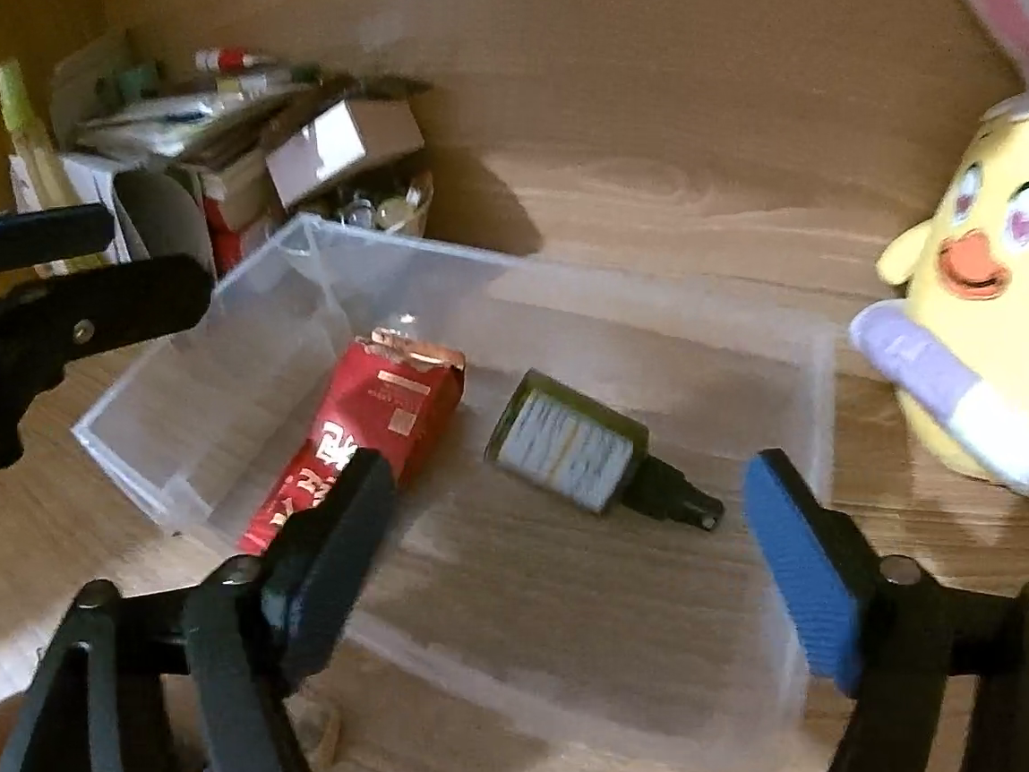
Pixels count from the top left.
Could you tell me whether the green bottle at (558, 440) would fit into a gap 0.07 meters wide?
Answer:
yes
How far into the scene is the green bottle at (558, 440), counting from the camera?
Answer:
The green bottle at (558, 440) is at a depth of 0.205 meters.
